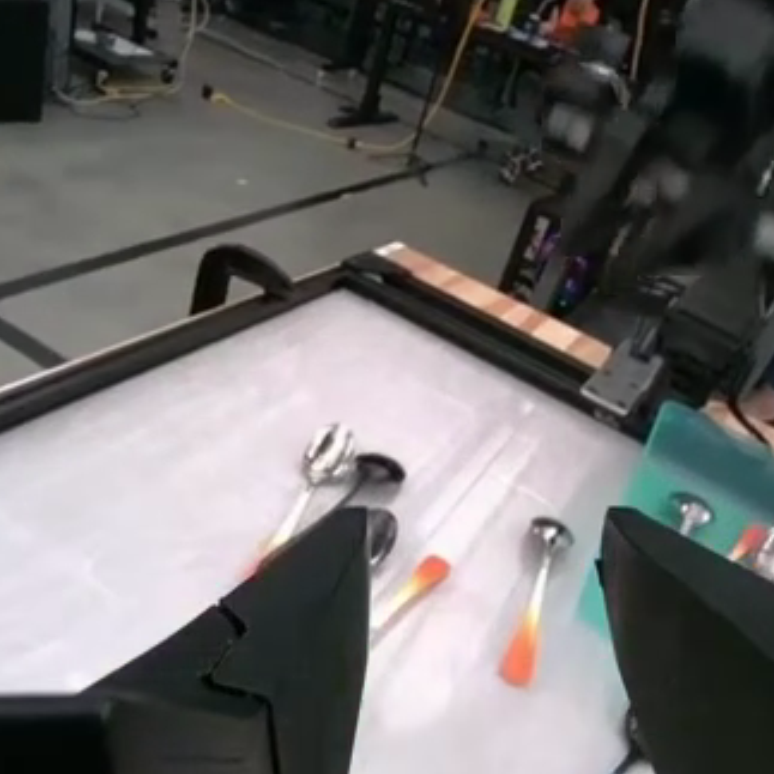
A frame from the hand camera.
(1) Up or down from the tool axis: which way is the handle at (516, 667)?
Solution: Down.
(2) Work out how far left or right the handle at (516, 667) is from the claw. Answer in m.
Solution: 0.049 m right.
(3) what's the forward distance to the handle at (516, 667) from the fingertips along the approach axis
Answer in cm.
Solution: 28.5 cm.
